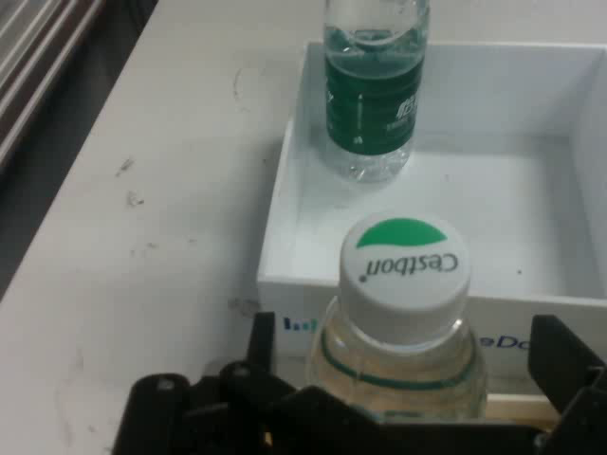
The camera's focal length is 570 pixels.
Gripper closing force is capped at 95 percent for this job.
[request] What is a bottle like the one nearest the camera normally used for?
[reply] Holding drinking water
[request] depth check: the point at (15, 33) beyond the box bottle at (375, 91)?
[reply] Yes.
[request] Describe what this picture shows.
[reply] A black gripper is positioned around a clear capped bottle in front of an open white box that has another bottle inside it, all on a pale, scuffed surface.
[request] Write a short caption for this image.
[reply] A robot gripper reaches for a bottle beside an open white box.
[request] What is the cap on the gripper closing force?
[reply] 95 percent
[request] Seen from the camera, which is farther off, the point at (100, 33) or the point at (523, 304)?
[reply] The point at (100, 33).
